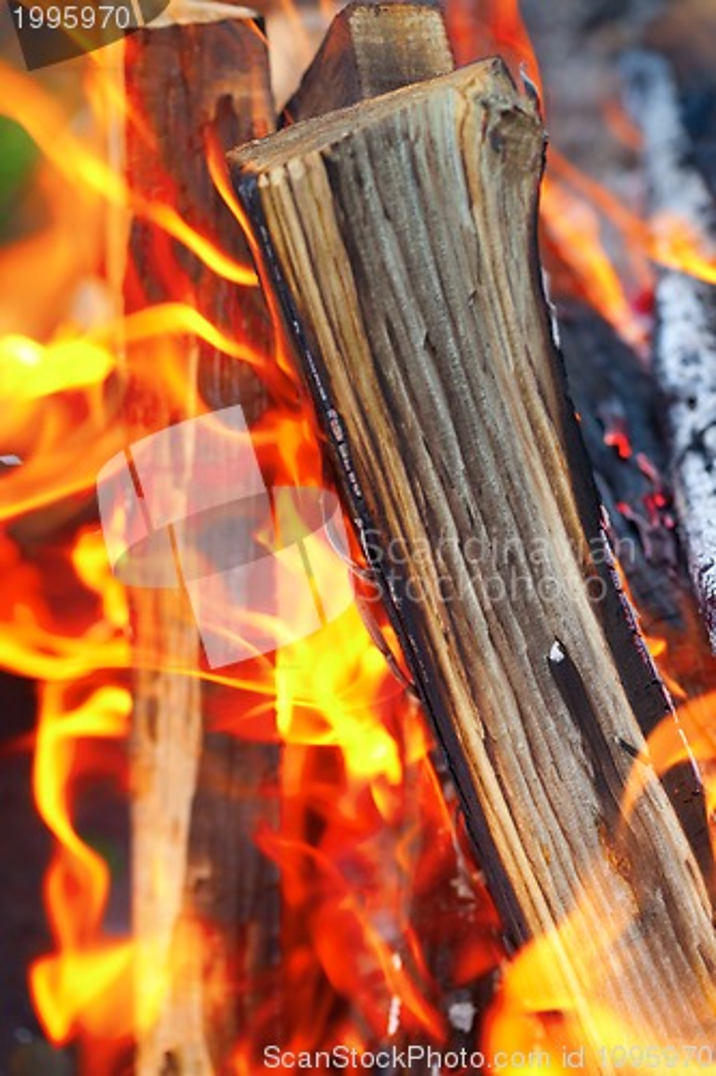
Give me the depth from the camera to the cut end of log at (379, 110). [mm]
It's 432 mm away.
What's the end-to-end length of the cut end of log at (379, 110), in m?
That's around 0.085 m.
